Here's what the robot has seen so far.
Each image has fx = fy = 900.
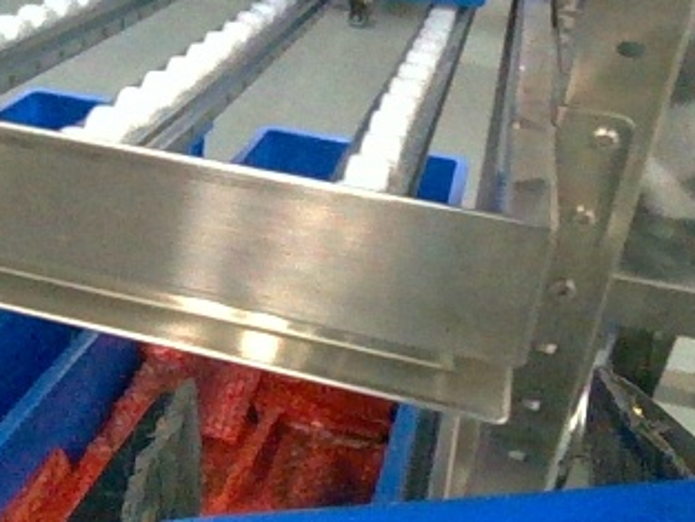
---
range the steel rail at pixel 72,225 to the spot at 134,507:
35.4cm
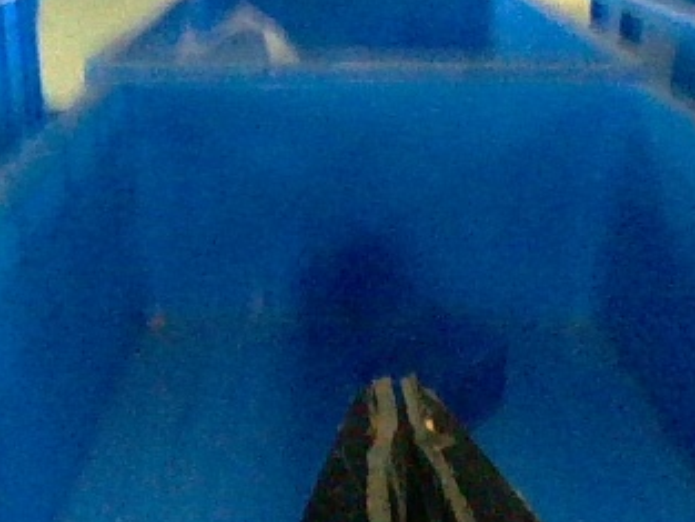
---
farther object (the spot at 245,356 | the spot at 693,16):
the spot at 693,16
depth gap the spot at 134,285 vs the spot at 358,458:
44.8cm
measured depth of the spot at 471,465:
8.6cm
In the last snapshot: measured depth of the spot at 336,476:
8.5cm
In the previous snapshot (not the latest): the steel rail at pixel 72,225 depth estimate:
40.7cm
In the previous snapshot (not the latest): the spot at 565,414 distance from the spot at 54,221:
35.2cm
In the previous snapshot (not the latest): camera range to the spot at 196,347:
41.9cm
